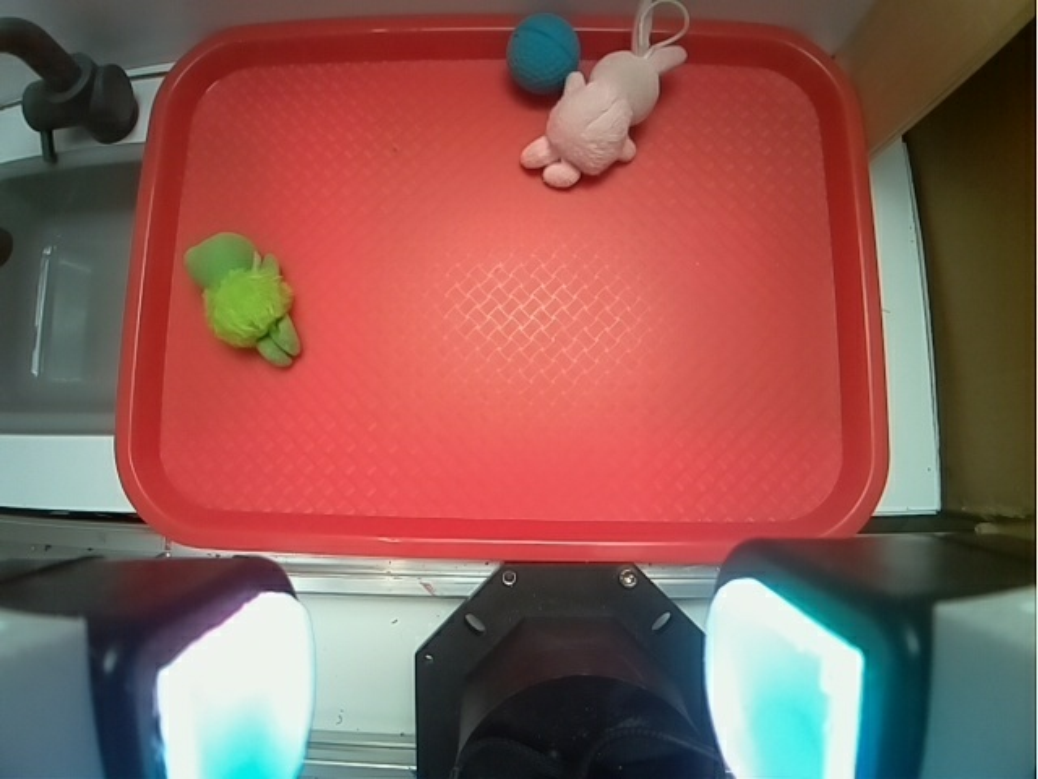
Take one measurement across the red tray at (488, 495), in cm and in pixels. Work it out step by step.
Real span ≈ 43.1 cm
Edges: (128, 288), (878, 288)
Apparent span = 878 − 128 = 750 px
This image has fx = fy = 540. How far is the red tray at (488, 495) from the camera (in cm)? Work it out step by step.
Distance = focal length × real span ÷ apparent span = 540 × 43.1 ÷ 750 = 31.0 cm
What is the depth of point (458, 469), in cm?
29.9
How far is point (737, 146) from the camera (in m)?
0.31
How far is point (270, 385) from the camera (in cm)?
30.7
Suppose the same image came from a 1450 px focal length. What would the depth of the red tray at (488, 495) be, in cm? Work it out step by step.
Distance = focal length × real span ÷ apparent span = 1450 × 43.1 ÷ 750 = 83.3 cm
